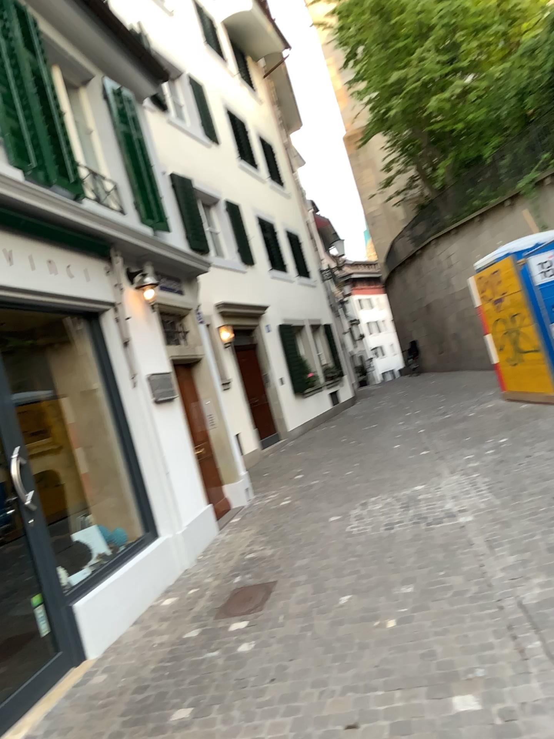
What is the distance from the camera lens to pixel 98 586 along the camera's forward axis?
168 inches

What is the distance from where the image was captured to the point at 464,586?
3502 mm

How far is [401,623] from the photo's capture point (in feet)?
10.7

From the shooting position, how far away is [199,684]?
3.18 m

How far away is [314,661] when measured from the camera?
3105 millimetres

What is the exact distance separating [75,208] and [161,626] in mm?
3102

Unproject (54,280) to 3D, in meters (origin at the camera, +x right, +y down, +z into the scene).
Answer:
(-1.65, -0.65, 4.55)

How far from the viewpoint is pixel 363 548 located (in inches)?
181

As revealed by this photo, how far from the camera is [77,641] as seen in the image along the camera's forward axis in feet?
12.6

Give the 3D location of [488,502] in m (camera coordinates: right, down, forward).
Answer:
(1.68, 1.08, 4.92)

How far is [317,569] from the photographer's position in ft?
14.5

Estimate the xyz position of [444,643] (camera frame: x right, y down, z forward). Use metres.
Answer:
(0.79, 1.32, 2.93)

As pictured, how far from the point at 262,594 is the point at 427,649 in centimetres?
154

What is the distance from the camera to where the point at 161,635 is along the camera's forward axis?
3971 millimetres
